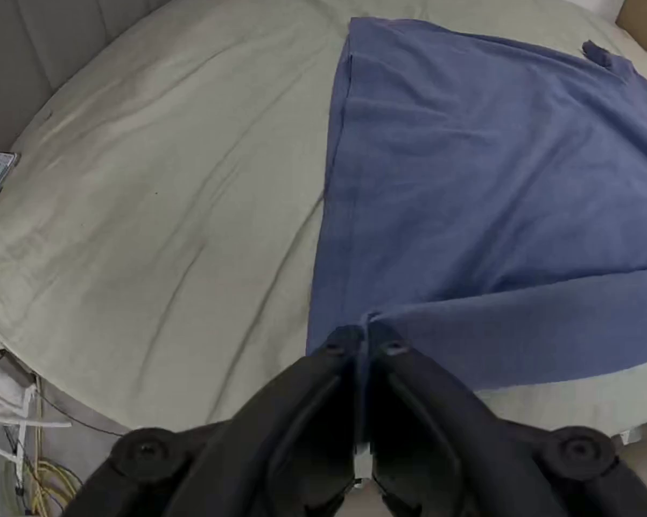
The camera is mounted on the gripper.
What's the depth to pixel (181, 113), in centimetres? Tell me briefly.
Along the camera's viewing axis, pixel (181, 113) is 25.9 centimetres out.

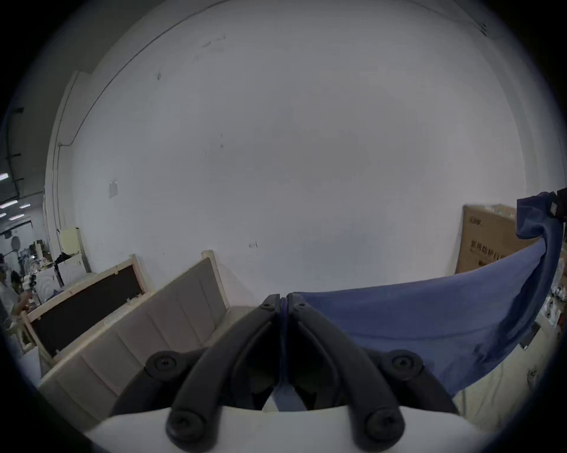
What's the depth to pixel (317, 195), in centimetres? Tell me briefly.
Along the camera's viewing axis, pixel (317, 195) is 73.7 centimetres out.

